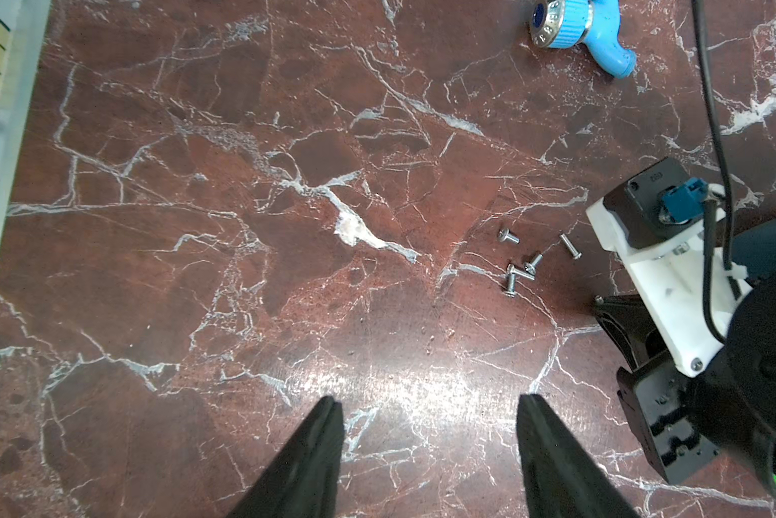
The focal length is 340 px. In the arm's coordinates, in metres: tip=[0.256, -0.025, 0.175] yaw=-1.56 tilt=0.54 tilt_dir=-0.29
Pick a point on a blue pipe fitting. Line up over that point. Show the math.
Blue pipe fitting: pixel (573, 19)
Going straight down, the gripper lands at: (393, 299)
Gap right in the picture ≈ 0.125 m
Gap up in the picture ≈ 0.189 m
Picture right, in the arm's axes = (cos(yaw), sin(yaw)) = (cos(-1.56), sin(-1.56)) = (0.011, -1.000)
Picture up, in the arm's axes = (-sin(yaw), cos(yaw)) = (1.000, 0.011)
Move = gap right × picture right + gap up × picture up = 0.125 × (0.011, -1.000) + 0.189 × (1.000, 0.011) = (0.190, -0.123) m
Target = tip + move = (0.256, -0.025) + (0.190, -0.123) = (0.446, -0.148) m
Length of the move = √(0.190² + (-0.123)²) = 0.226 m
Lined up before the move (within 0.02 m)? 0.226 ≥ 0.02, so no
